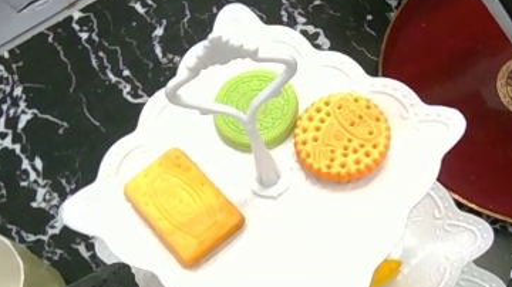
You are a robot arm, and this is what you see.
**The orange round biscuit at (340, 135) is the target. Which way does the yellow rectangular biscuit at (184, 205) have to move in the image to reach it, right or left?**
right

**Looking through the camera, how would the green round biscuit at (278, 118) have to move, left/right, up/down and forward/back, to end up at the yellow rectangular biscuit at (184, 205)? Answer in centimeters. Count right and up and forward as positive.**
[-4.4, -4.3, -1.5]

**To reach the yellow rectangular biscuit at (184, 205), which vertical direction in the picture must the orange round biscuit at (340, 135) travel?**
down

